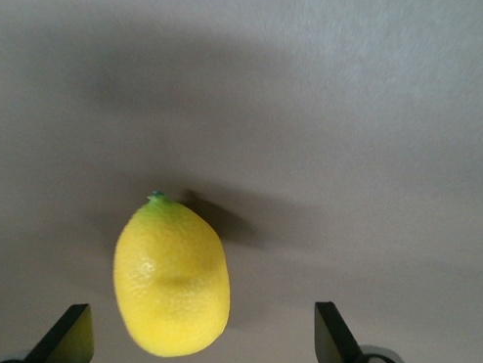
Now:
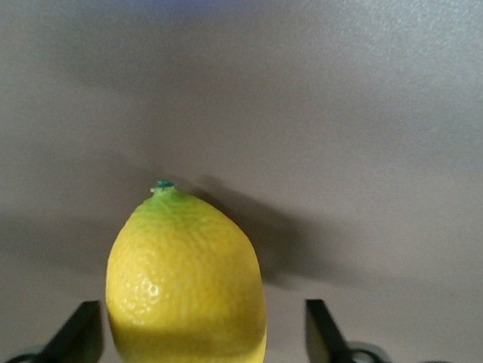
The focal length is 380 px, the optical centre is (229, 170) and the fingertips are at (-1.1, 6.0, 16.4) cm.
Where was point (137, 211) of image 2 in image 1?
[138, 212]
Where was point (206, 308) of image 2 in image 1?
[186, 275]
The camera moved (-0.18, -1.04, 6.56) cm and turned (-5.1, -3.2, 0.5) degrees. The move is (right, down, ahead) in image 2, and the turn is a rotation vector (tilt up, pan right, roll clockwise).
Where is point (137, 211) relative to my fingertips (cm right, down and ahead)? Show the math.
Match in image 1: (138, 212)
Lens distortion: small
Corrected for the turn = (138, 212) rotated by (5.1, 3.2, -0.5) degrees = (161, 178)
Shift in y = 178 - 211 = -33 px
Pixels from centre = 178 - 170 = 8 px
Depth = (focal length × move down - pixels from centre × move ahead) / shift = (380 × (-1.04) - 8 × 6.56) / (-33) = (-395.2 - 52.48) / (-33) = -447.68 / (-33) = 13.6 cm
Right of the camera = (x - centre x) × depth / focal length = (137 - 229) × 13.6 / 380 = -3.3 cm
Down from the camera = (y - centre y) × depth / focal length = (211 - 170) × 13.6 / 380 = 1.5 cm
From the fingertips = (right, down, depth) - fingertips = (-3.3, 1.5, 13.6) - (-1.1, 6.0, 16.4) = (-2.2, -4.5, -2.8) cm
Would the fingertips close on that exact spot? no
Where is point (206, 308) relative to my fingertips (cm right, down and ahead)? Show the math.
Match in image 1: (186, 275)
Lens distortion: small
Corrected for the turn = (186, 275) rotated by (5.1, 3.2, -0.5) degrees = (209, 239)
Shift in y = 239 - 308 = -69 px
Pixels from centre = 239 - 170 = 69 px
Depth = (focal length × move down - pixels from centre × move ahead) / shift = (380 × (-1.04) - 69 × 6.56) / (-69) = (-395.2 - 452.64) / (-69) = -847.84 / (-69) = 12.3 cm
Right of the camera = (x - centre x) × depth / focal length = (206 - 229) × 12.3 / 380 = -0.7 cm
Down from the camera = (y - centre y) × depth / focal length = (308 - 170) × 12.3 / 380 = 4.5 cm
From the fingertips = (right, down, depth) - fingertips = (-0.7, 4.5, 12.3) - (-1.1, 6.0, 16.4) = (0.4, -1.5, -4.1) cm
Would the fingertips close on that exact spot? no
